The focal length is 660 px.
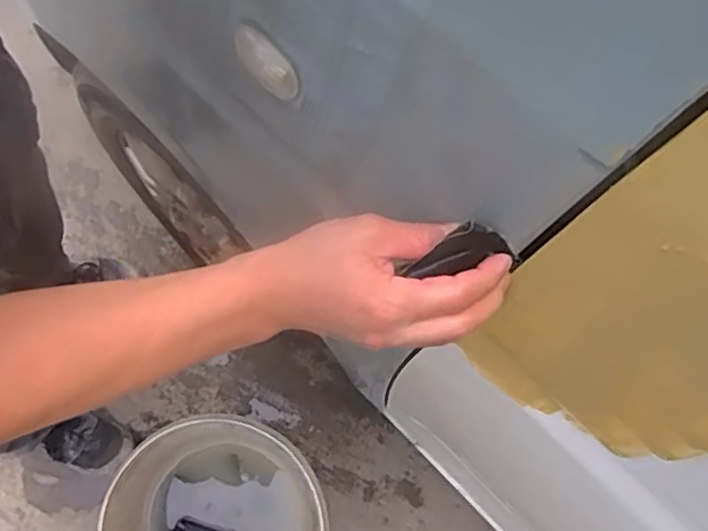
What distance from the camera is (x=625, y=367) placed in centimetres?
36.9

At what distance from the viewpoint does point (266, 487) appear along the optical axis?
3.708ft

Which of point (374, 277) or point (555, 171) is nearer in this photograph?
point (555, 171)

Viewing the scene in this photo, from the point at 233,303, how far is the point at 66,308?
92 millimetres

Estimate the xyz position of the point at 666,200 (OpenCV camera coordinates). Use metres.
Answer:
(0.132, -0.028, 0.292)

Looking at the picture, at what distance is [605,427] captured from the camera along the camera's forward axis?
1.367ft

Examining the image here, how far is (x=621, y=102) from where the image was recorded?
11.24 inches

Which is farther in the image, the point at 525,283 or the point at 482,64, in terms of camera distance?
the point at 525,283

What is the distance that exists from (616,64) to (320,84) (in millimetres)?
189

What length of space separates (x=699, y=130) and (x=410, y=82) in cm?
14.5

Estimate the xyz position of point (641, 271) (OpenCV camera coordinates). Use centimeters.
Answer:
(13.4, 0.3, 32.0)

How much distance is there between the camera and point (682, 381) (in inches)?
13.52

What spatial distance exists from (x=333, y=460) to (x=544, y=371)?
0.89 meters

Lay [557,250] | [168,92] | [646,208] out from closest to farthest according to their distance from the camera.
[646,208] → [557,250] → [168,92]

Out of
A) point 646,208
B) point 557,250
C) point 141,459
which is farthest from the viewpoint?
point 141,459

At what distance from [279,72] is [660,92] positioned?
9.51 inches

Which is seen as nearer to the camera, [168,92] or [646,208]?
[646,208]

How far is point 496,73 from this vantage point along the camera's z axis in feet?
1.04

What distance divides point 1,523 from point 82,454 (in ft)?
0.65

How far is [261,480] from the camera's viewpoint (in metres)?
1.13

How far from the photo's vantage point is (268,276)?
363 millimetres

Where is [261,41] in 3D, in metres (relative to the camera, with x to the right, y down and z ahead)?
(-0.061, -0.145, 0.428)

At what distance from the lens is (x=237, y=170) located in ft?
1.90
